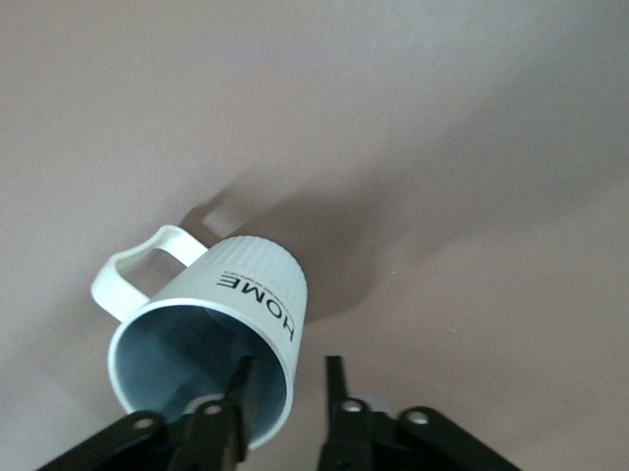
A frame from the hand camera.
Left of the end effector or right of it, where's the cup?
Left for the cup.

